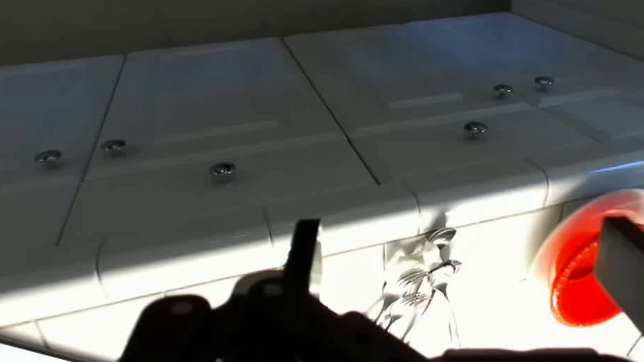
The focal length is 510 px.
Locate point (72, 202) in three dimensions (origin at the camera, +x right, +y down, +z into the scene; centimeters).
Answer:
(-27.4, 2.3, 59.6)

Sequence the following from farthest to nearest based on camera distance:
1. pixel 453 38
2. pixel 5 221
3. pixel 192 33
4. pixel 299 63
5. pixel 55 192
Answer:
pixel 192 33 → pixel 453 38 → pixel 299 63 → pixel 55 192 → pixel 5 221

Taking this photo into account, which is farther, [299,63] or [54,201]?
[299,63]

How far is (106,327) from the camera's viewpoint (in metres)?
0.515

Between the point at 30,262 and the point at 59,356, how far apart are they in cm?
9.5

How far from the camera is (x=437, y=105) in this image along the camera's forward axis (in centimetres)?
78.9

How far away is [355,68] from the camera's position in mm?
986

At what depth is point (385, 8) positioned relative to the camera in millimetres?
1269

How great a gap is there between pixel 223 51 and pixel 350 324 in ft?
3.612

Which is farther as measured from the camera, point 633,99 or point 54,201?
point 633,99

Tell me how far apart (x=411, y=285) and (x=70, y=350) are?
348mm

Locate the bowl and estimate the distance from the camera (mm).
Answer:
(582, 293), 603 mm

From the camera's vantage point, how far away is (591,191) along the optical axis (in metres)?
0.581

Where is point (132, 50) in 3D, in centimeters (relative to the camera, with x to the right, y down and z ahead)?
(-42.4, -29.4, 119.4)

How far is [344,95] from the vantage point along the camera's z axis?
857 millimetres

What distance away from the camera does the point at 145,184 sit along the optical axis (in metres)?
0.625

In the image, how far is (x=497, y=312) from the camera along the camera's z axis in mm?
640

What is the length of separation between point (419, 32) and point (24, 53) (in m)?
0.863
